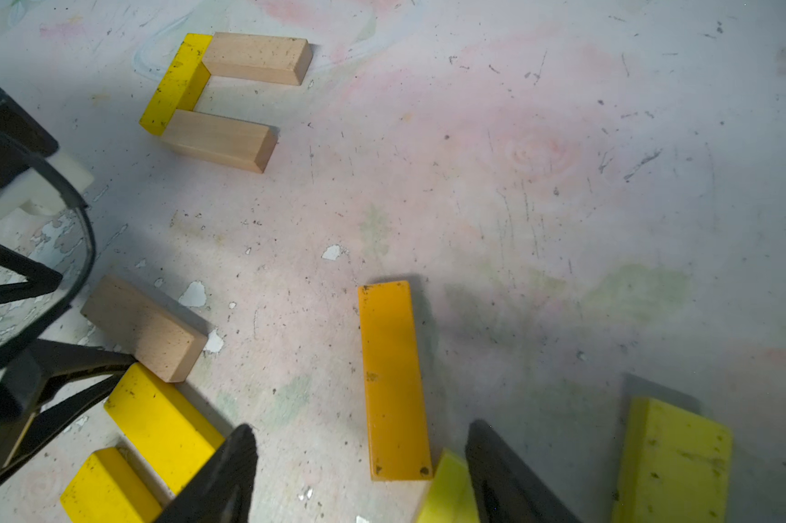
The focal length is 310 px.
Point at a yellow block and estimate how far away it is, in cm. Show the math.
Position in the image: (399, 450)
Opposite edges: (365, 386), (421, 379)
Apparent size = √((421 − 365)² + (386 − 379)²) = 56 px
Real size ≈ 2.9 cm
Distance = focal length × real size ÷ apparent size = 310 × 2.9 ÷ 56 = 16.1 cm
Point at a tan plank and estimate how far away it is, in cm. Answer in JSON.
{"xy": [263, 58], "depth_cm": 24.6}
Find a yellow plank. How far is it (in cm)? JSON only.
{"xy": [172, 435], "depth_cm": 17.2}
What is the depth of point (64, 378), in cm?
14.8
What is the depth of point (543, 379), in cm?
15.7
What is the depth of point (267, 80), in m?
0.256
